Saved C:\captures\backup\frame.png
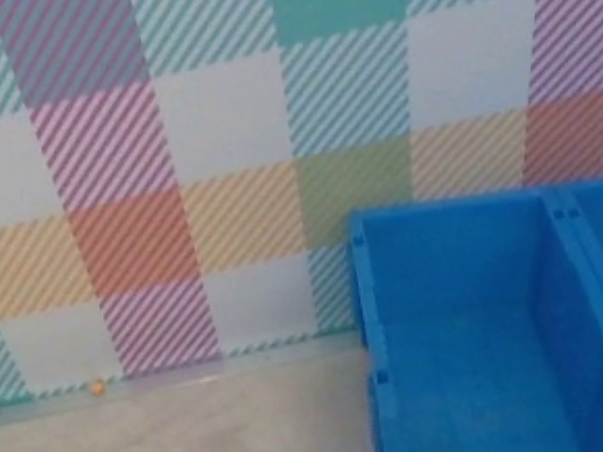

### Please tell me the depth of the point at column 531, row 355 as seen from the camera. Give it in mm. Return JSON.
{"value_mm": 653}

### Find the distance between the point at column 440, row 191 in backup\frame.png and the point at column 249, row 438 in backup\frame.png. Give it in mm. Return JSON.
{"value_mm": 244}

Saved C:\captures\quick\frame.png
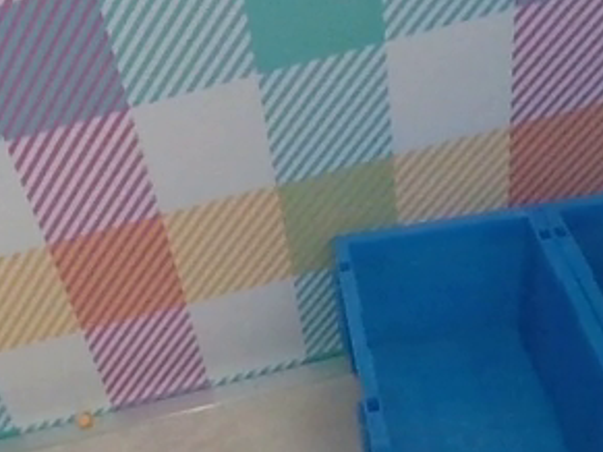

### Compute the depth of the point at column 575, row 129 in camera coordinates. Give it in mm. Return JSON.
{"value_mm": 644}

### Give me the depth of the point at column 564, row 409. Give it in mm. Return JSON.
{"value_mm": 579}

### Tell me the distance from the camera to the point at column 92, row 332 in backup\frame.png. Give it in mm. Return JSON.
{"value_mm": 670}

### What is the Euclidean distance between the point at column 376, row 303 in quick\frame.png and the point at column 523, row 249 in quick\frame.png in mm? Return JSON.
{"value_mm": 116}

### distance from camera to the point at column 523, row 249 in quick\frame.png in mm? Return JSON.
{"value_mm": 637}

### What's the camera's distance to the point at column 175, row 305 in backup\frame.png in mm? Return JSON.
{"value_mm": 673}

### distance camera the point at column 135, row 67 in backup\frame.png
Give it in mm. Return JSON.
{"value_mm": 548}

